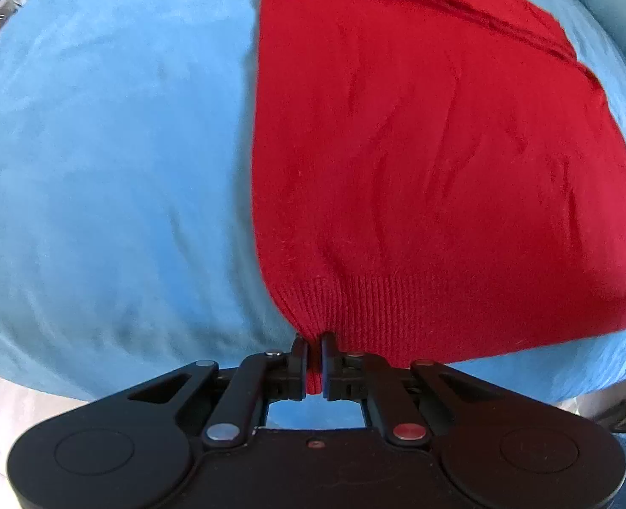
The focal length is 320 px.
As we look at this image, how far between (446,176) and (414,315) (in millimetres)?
85

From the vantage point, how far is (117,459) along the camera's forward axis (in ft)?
0.136

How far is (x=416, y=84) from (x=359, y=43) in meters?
0.049

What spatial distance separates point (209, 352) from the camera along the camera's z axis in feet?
0.458

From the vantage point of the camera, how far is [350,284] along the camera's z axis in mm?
147

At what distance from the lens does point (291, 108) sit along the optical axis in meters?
0.163

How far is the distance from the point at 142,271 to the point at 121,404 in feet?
0.319

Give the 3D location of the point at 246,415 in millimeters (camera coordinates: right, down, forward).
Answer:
(-15, 37, 63)

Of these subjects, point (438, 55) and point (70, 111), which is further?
point (438, 55)

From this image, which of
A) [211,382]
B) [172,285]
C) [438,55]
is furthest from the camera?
[438,55]

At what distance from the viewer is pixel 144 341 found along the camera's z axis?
5.40 inches

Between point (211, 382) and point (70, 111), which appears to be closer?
point (211, 382)

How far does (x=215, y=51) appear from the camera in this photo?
166mm

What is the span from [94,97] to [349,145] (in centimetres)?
17.6

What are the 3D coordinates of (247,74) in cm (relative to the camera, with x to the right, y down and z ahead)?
(-4.1, -11.1, 16.6)

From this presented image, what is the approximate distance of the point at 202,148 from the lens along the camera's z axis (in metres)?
0.157

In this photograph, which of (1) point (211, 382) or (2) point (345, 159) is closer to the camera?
(1) point (211, 382)

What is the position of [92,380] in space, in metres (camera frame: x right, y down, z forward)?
(-0.123, 0.069, 0.129)

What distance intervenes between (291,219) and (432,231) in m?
0.077

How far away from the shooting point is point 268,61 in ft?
0.548

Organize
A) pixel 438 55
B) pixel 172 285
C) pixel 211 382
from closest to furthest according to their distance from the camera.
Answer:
pixel 211 382 < pixel 172 285 < pixel 438 55

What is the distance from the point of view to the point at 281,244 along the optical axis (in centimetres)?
14.6
